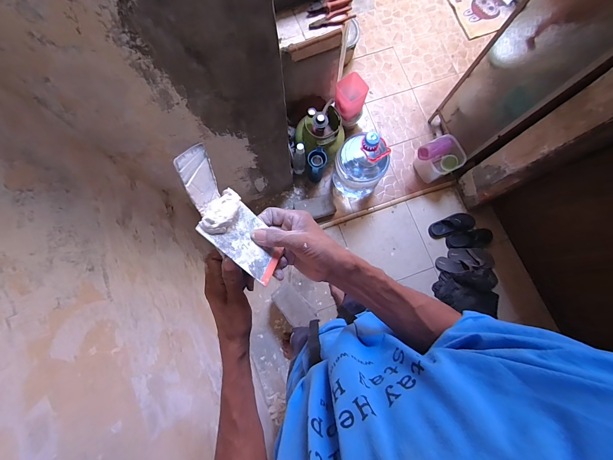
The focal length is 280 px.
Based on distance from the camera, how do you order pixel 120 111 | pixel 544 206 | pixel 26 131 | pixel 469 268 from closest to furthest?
1. pixel 26 131
2. pixel 120 111
3. pixel 544 206
4. pixel 469 268

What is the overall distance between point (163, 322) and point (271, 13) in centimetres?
76.0

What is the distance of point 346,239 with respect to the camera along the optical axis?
1508 millimetres

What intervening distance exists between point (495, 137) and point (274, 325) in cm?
135.7

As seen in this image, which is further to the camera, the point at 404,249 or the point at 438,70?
the point at 438,70

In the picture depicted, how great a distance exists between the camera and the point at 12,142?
1.476 ft

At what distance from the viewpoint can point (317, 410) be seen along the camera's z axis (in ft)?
1.068

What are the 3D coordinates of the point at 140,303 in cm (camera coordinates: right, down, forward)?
(-39.7, 17.4, 65.5)

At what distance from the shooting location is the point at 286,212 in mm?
372

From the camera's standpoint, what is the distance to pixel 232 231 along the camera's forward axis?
32.2 cm

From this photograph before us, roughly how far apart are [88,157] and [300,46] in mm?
902

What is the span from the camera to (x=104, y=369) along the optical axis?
492 mm

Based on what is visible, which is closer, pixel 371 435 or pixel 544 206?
pixel 371 435

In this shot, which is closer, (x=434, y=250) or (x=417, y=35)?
(x=434, y=250)

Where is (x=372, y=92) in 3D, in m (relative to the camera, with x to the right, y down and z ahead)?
(0.392, -0.818, 1.640)

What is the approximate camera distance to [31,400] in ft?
1.175

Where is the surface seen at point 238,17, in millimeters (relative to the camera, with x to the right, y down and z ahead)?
(-129, -399, 517)

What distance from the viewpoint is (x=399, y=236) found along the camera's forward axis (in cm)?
150.2

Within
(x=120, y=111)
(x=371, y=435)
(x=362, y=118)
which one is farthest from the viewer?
(x=362, y=118)

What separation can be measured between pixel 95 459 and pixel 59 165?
0.517m

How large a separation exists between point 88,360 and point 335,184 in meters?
1.247

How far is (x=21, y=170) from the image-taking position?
0.455m

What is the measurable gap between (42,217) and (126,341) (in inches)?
11.10
